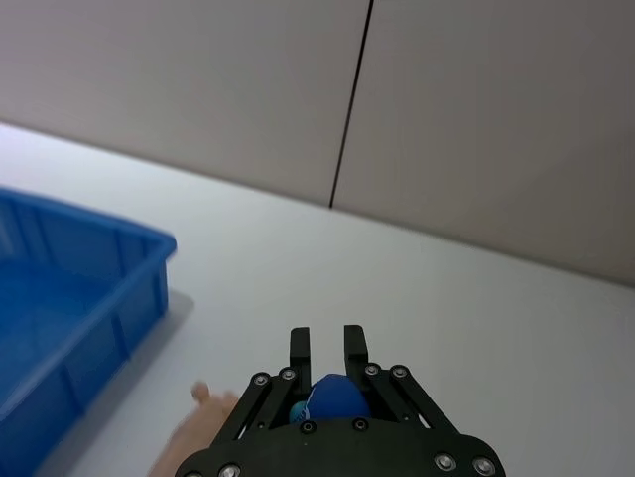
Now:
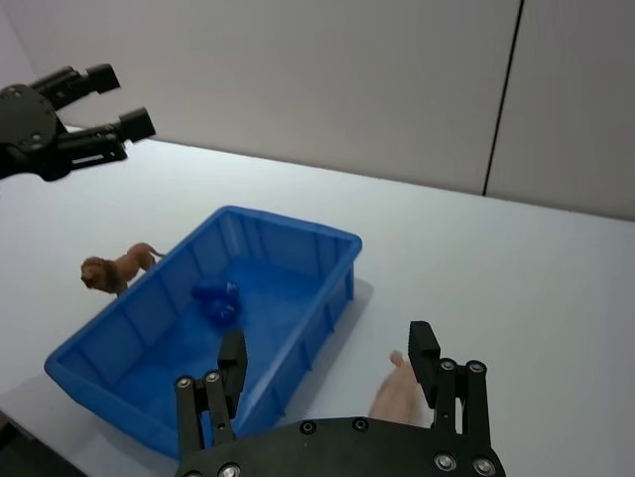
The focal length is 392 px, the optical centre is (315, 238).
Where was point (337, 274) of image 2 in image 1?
[136, 280]
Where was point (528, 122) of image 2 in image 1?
[372, 134]
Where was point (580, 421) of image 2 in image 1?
hidden
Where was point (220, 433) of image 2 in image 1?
on the gripper
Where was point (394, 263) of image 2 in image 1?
[223, 274]
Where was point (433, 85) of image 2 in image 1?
[281, 82]
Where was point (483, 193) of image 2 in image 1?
[330, 205]
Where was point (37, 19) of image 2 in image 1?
out of view
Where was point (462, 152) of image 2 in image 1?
[309, 159]
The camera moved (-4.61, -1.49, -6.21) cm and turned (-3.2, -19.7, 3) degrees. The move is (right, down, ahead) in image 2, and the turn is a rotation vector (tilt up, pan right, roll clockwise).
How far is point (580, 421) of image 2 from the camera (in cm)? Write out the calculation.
Match in image 1: hidden, so can't triangulate
Estimated depth ~ 30.3 cm
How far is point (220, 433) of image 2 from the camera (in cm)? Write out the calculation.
Match in image 1: it moves with the camera, so can't triangulate
Estimated depth ~ 12.6 cm
